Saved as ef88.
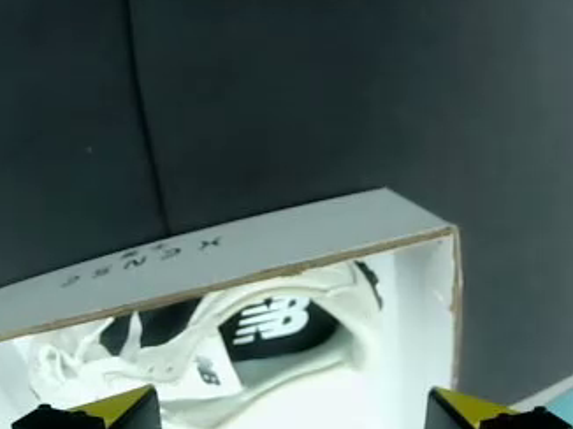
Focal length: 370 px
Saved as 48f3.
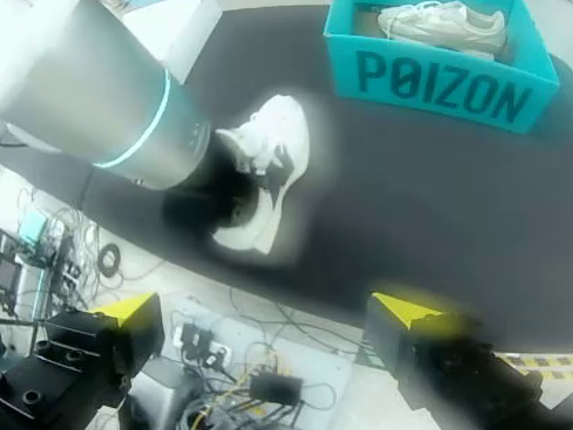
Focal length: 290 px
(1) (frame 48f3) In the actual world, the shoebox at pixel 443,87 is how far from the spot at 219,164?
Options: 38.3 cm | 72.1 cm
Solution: 38.3 cm
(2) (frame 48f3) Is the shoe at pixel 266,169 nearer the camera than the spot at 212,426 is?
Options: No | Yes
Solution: Yes
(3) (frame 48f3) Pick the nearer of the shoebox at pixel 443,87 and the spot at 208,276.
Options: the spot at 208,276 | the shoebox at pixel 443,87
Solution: the shoebox at pixel 443,87
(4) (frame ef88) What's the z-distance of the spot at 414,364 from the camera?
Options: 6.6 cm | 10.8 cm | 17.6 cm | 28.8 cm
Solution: 28.8 cm
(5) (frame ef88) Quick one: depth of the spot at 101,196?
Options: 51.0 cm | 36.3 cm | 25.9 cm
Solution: 25.9 cm
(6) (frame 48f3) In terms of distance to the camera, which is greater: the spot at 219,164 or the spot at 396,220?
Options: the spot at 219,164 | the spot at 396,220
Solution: the spot at 396,220
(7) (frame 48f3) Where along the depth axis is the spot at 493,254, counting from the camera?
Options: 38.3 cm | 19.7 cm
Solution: 38.3 cm
